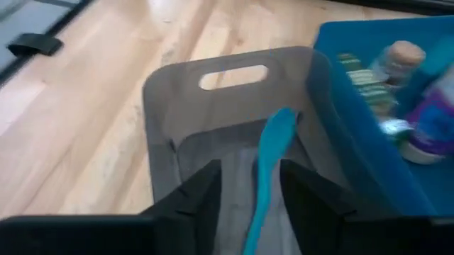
The approach depth from the fingertips to the purple label is about 8 cm.
The purple label is positioned to the gripper's right.
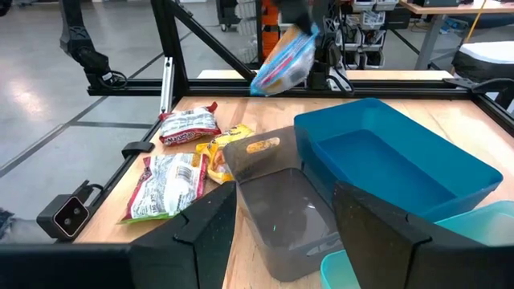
The approach depth from the fingertips to the blue-edged food packet seen at [299, 50] is about 31 cm.
The blue-edged food packet seen at [299, 50] is positioned to the gripper's right.
